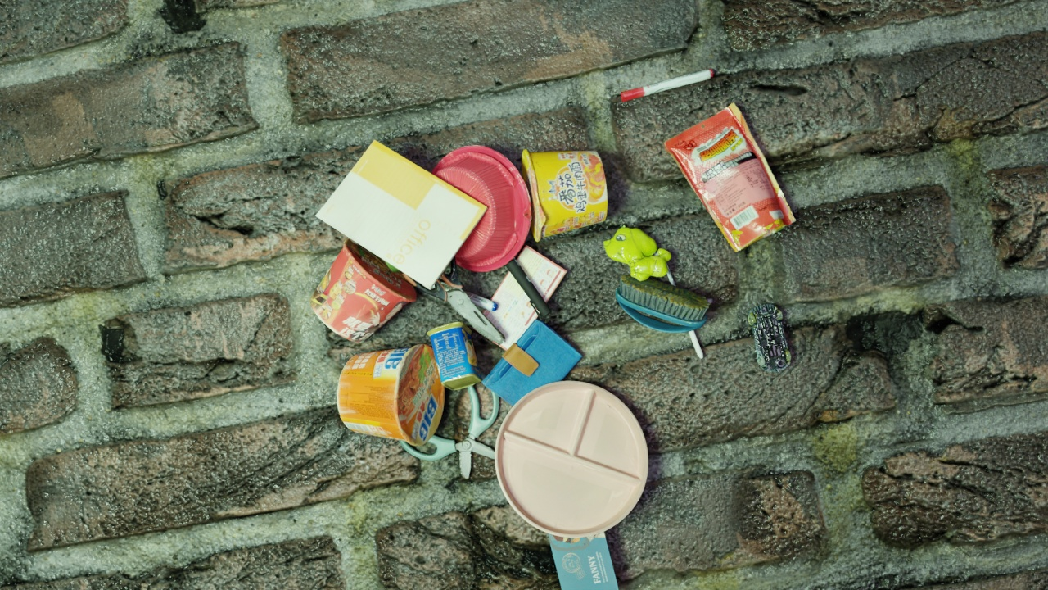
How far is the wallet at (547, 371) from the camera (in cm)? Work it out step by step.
Edges: (560, 336), (504, 400)
True span across the line of sight ≈ 13.1 cm
Span in pixels = sqrt((560 - 504)^2 + (400 - 336)^2) = 85 px
Focal length ≈ 750 px
Distance from the camera = focal length * true span / span in pixels = 750 * 13.1 / 85 = 115.6 cm
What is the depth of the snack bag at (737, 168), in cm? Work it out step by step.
Edges: (699, 122), (764, 237)
True span across the line of sight ≈ 20.1 cm
Span in pixels = sqrt((764 - 699)^2 + (237 - 122)^2) = 132 px
Distance from the camera = focal length * true span / span in pixels = 750 * 20.1 / 132 = 114.2 cm
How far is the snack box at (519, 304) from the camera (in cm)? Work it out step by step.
Edges: (557, 264), (501, 347)
True span across the line of sight ≈ 15.8 cm
Span in pixels = sqrt((557 - 501)^2 + (347 - 264)^2) = 100 px
Distance from the camera = focal length * true span / span in pixels = 750 * 15.8 / 100 = 118.5 cm
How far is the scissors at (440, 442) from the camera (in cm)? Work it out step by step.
Edges: (419, 459), (497, 395)
True span across the line of sight ≈ 15.9 cm
Span in pixels = sqrt((497 - 419)^2 + (459 - 395)^2) = 101 px
Distance from the camera = focal length * true span / span in pixels = 750 * 15.9 / 101 = 118.1 cm
